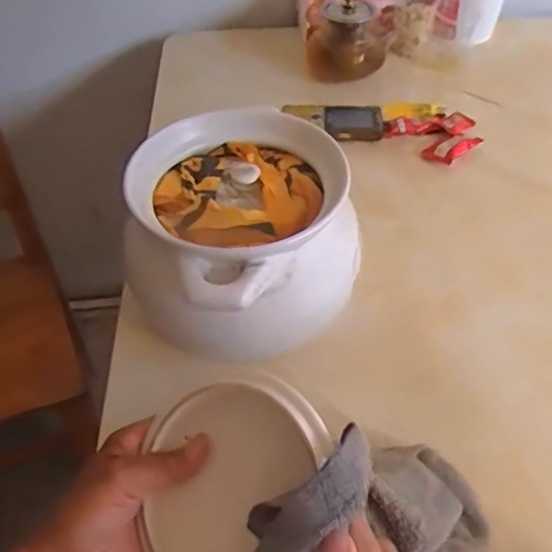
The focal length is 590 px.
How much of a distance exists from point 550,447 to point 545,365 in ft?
0.260

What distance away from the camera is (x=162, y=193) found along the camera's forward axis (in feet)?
1.620

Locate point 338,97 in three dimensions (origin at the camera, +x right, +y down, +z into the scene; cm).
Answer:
(8.8, -25.2, 83.8)

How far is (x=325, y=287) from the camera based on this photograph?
482mm

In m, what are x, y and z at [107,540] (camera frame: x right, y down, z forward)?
(-0.108, 0.170, 0.379)

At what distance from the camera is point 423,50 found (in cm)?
85.2

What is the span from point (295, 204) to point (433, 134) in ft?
1.020

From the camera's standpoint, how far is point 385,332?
0.541 meters

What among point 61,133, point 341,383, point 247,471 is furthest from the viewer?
point 61,133

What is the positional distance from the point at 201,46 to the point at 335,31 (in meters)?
0.217

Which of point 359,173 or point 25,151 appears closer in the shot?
point 359,173

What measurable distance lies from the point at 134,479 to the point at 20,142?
35.47 inches

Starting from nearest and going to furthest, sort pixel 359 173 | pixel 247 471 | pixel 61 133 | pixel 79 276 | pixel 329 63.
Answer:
pixel 247 471 < pixel 359 173 < pixel 329 63 < pixel 61 133 < pixel 79 276

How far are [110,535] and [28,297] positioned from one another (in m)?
0.690

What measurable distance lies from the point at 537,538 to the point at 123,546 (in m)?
0.286

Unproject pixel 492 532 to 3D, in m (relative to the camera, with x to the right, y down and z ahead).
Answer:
(0.152, 0.180, 0.414)

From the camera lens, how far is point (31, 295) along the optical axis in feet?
3.231

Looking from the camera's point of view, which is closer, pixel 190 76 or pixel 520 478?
pixel 520 478

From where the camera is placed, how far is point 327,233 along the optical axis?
0.452 meters

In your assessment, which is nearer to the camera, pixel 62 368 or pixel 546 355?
pixel 546 355

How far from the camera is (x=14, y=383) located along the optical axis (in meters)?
0.863

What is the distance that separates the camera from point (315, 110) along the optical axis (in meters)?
0.734

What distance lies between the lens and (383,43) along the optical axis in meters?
0.759
